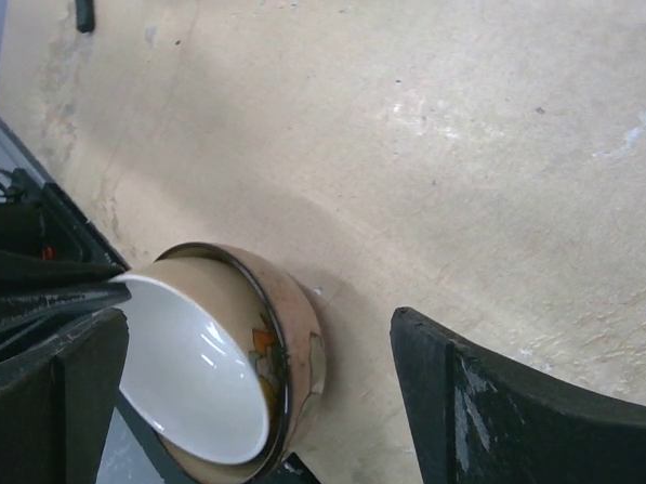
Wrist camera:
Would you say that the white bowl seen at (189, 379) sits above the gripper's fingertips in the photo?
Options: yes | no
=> no
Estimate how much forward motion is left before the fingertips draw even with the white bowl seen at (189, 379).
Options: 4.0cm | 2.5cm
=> 2.5cm
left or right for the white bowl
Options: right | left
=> left
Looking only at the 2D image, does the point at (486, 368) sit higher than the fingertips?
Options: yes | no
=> no
